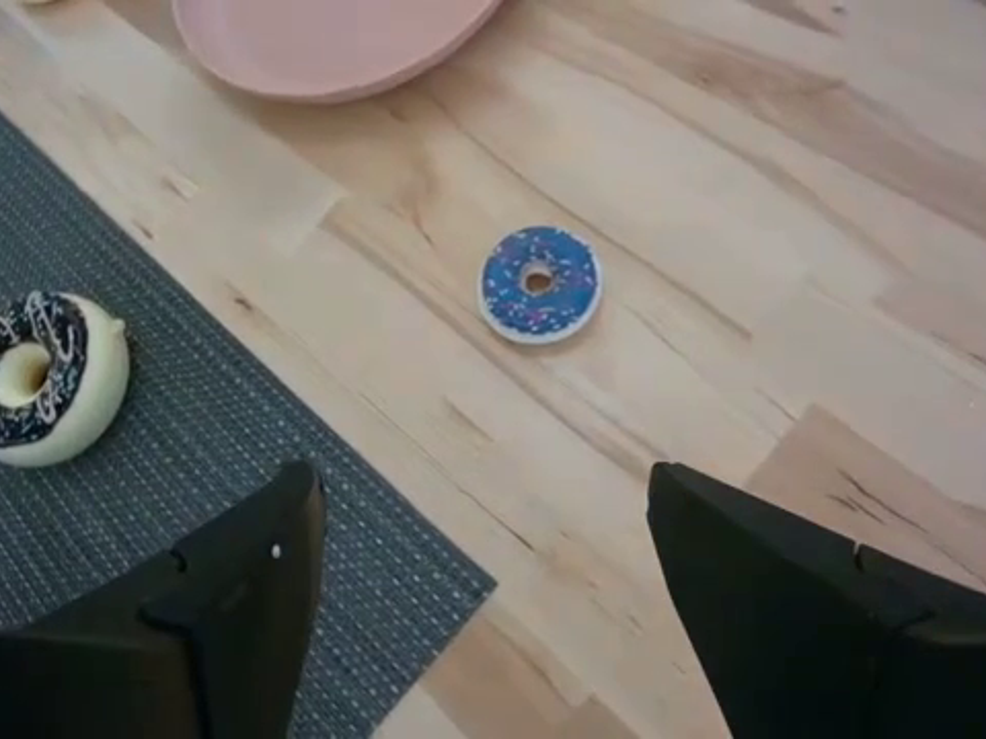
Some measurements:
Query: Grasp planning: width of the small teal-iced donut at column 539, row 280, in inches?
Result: I'd put it at 1.9 inches.
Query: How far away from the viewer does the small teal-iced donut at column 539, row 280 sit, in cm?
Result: Approximately 26.6 centimeters.
